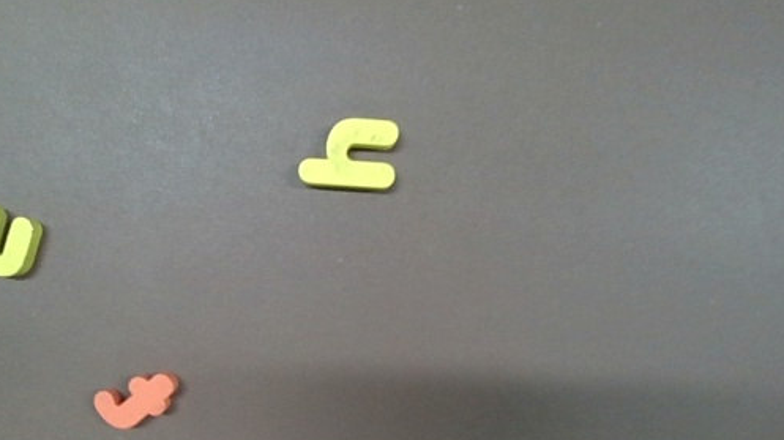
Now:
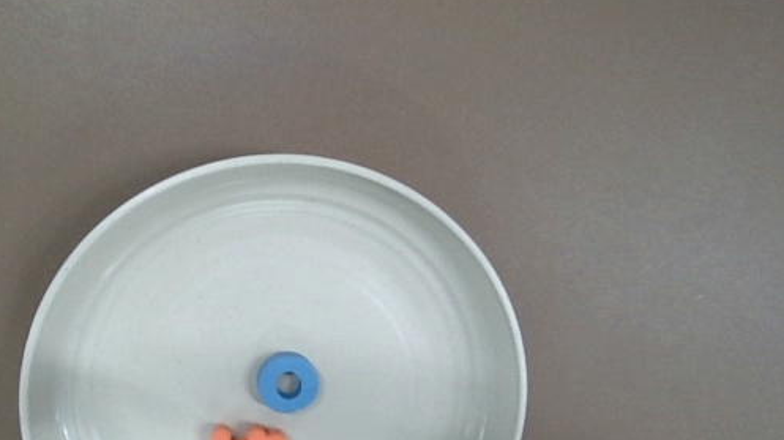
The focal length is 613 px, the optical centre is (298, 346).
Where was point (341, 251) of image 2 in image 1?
out of view
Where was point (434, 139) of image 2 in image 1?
out of view
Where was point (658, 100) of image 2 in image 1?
out of view
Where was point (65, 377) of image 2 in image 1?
out of view
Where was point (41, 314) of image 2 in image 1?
out of view
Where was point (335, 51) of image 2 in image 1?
out of view
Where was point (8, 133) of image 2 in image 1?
[747, 429]
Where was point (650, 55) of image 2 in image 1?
out of view
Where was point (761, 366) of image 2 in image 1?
out of view
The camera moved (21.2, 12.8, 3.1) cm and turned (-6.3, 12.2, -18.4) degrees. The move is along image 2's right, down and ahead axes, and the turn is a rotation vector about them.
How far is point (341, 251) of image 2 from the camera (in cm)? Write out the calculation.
Match in image 1: out of view, so can't triangulate
Estimated depth ≈ 24.4 cm
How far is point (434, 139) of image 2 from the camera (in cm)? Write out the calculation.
Match in image 1: out of view, so can't triangulate
Estimated depth ≈ 24.4 cm
